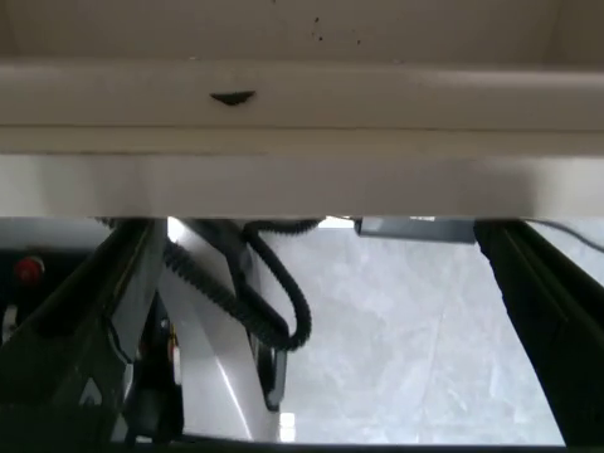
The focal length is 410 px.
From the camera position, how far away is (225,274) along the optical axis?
0.491 m

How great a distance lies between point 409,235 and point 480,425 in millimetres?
514

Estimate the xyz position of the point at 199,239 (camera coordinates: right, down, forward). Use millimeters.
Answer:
(-119, 15, 474)

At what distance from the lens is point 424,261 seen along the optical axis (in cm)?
75.4

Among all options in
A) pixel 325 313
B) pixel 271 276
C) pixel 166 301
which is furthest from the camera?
pixel 325 313

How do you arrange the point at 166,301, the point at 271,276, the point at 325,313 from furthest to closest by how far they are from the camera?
the point at 325,313 > the point at 271,276 > the point at 166,301

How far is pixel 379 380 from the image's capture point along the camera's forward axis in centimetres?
85.4

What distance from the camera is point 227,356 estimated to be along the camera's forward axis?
0.507 meters

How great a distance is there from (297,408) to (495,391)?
421 millimetres

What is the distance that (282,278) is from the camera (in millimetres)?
593

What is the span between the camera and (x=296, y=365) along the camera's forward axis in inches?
32.83

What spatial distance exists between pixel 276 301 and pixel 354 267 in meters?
0.213

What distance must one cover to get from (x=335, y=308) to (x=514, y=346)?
37.5 centimetres

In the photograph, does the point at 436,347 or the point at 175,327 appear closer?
the point at 175,327

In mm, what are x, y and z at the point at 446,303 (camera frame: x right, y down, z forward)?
(274, 148, 792)

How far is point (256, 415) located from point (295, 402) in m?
0.366

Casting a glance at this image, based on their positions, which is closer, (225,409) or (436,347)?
(225,409)

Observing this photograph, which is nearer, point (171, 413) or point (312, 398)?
point (171, 413)

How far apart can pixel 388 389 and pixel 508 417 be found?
28.7cm

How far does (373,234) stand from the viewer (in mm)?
716

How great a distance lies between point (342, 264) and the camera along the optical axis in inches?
29.71

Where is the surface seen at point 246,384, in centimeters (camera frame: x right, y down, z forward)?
(-7.2, 20.1, 52.1)

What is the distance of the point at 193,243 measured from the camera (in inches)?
18.57
